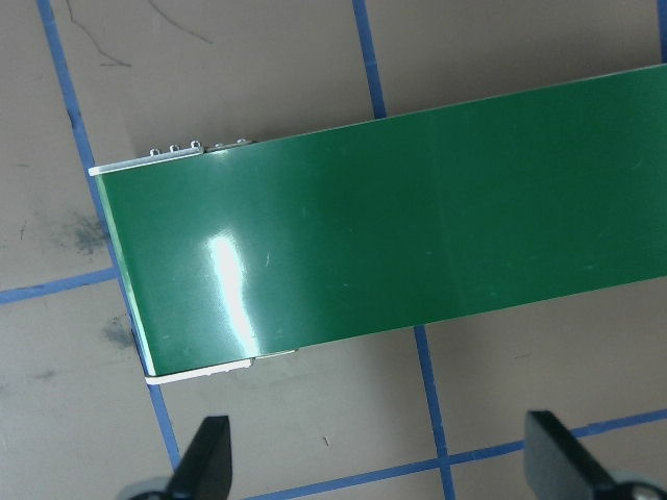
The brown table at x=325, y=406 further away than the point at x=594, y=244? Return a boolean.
true
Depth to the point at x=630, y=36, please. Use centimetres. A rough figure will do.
~39 cm
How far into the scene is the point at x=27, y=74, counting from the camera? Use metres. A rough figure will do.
~0.38 m
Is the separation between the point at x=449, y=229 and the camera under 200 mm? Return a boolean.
false
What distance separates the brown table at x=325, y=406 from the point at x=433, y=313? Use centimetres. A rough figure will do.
~15 cm
